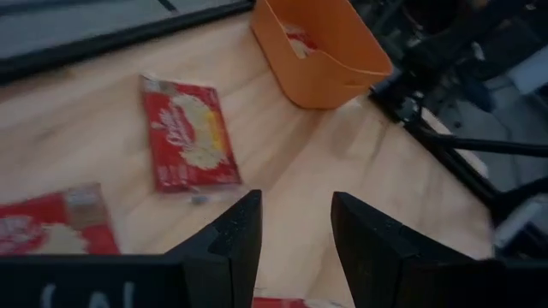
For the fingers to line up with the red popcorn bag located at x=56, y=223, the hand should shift 19.2 cm left.
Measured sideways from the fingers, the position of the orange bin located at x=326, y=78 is 6.8 cm right.
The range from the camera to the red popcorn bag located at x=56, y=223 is 22.6 cm.
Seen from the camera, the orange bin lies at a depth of 43.4 cm.
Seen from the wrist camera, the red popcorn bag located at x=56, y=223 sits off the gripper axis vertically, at 7.4 cm down.
